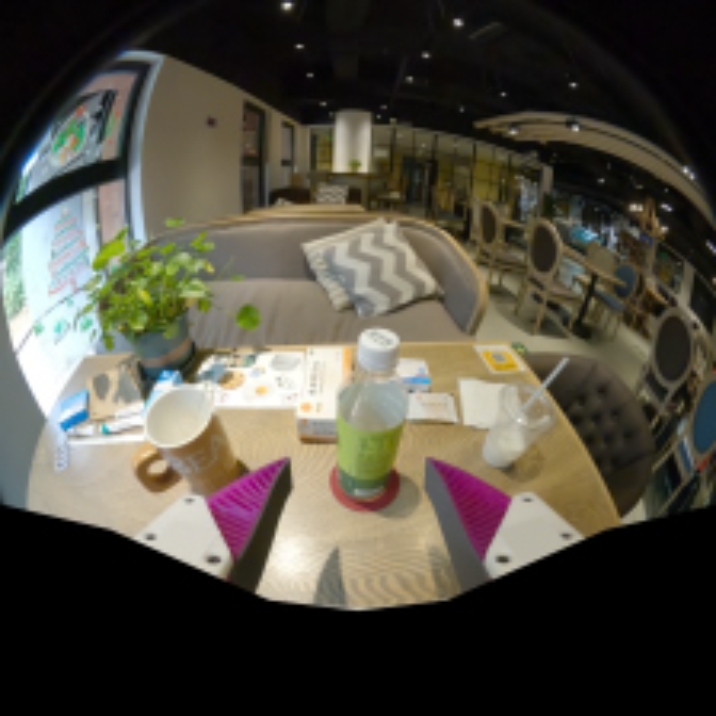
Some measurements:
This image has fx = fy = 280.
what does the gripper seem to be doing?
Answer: picking up or placing a bottle
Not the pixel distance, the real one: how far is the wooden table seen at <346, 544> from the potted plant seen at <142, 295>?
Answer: Approx. 450 mm.
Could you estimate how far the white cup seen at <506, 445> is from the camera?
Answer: Approx. 330 mm.
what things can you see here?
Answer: bottle, mug, plant, cup with straw, sofa, cushion, chairs
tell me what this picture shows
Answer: a gripper with purple fingers is open around a drink on a cafe table, with a sofa and more seating in the background.
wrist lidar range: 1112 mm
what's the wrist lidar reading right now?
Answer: 1112 mm
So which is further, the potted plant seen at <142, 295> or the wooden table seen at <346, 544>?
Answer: The potted plant.
